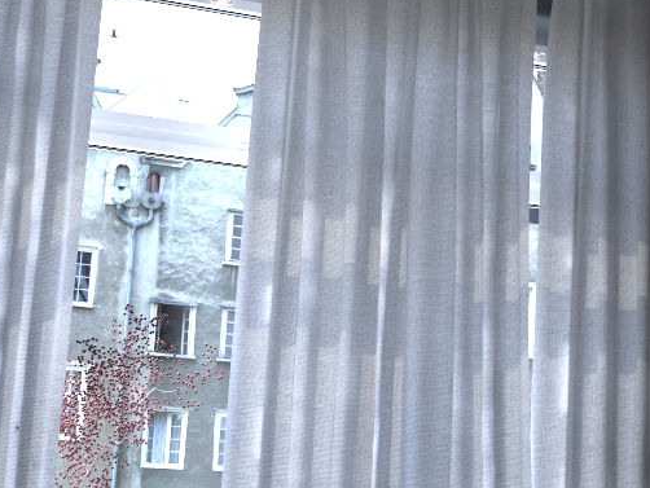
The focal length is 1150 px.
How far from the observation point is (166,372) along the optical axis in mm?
3347

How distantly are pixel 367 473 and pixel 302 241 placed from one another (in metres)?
0.64

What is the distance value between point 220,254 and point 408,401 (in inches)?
29.1

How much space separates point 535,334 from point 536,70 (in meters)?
1.02

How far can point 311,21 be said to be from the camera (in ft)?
10.6

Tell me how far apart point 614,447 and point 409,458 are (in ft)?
2.04

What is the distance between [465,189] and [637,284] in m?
0.61

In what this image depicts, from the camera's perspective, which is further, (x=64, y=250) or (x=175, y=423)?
(x=175, y=423)

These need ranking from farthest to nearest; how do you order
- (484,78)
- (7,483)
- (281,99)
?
1. (484,78)
2. (281,99)
3. (7,483)

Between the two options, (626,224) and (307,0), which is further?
(626,224)

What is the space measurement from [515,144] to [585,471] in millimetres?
952

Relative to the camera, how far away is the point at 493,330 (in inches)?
127

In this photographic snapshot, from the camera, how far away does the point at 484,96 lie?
11.2 ft

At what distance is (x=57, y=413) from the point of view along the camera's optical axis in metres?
2.87

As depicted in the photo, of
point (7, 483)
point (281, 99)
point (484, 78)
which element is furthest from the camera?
point (484, 78)

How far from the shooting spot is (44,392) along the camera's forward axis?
111 inches

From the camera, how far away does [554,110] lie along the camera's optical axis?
345 centimetres

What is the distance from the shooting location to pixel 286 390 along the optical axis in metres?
3.00

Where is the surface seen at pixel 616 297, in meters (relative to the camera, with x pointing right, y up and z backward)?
(0.85, -0.16, -3.37)

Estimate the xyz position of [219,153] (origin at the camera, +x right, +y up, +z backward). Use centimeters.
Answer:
(-32, 27, -347)

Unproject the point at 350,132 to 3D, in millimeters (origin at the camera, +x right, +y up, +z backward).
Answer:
(70, 312, -3224)

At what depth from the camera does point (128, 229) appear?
3.37 metres

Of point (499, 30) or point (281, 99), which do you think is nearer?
point (281, 99)
